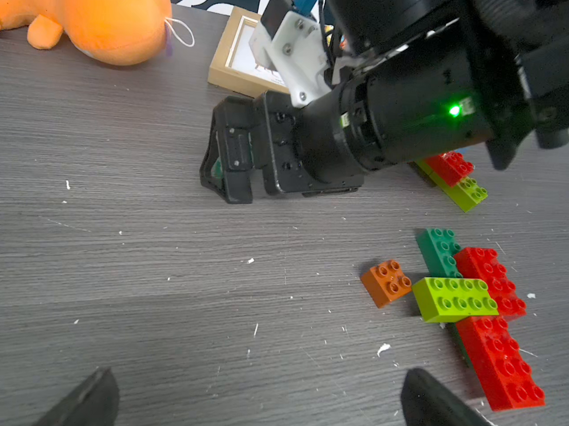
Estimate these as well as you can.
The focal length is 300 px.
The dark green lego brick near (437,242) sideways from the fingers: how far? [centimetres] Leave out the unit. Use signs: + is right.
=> 19.5
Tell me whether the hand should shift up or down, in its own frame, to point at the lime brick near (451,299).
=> down
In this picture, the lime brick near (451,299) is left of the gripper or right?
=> right
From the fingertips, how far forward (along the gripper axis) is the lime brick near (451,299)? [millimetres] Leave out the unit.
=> 137
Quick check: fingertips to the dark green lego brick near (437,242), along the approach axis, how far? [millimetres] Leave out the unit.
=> 211
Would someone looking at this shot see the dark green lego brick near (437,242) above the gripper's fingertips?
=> yes
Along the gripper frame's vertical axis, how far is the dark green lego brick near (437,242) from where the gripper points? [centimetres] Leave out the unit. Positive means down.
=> 7.6
